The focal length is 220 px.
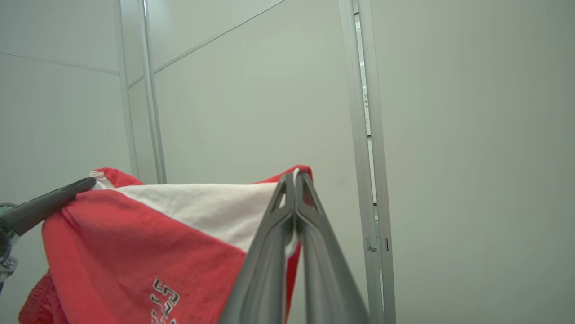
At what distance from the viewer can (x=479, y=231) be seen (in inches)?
17.13

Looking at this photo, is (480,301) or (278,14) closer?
(480,301)

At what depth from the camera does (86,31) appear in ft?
3.334

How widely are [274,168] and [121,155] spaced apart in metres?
0.885

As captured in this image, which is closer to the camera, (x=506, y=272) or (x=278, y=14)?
(x=506, y=272)

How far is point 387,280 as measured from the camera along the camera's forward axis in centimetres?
53.5

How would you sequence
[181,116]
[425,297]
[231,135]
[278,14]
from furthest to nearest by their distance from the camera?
[181,116] > [231,135] > [278,14] > [425,297]

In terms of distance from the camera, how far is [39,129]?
83.4 centimetres

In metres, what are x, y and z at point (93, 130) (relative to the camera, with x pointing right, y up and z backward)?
(-0.908, 0.146, -1.011)

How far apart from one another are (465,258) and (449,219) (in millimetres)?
86

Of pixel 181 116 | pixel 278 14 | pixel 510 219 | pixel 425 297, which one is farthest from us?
pixel 181 116

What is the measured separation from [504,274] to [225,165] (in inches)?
30.66

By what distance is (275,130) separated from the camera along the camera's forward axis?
67.1 centimetres

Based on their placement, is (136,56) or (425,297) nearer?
(425,297)

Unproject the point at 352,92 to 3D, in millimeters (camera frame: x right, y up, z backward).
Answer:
(160, 168, -543)

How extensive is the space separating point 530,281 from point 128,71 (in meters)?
1.646

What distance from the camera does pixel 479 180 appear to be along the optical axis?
1.408ft

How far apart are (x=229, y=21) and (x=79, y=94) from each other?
0.813 metres

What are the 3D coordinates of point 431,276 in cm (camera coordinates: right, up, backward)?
(32.3, -25.8, -48.5)

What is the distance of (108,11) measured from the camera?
1.096m

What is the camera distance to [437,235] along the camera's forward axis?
0.475 m

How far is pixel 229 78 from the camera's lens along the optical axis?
75.8 cm

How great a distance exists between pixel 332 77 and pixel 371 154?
221mm
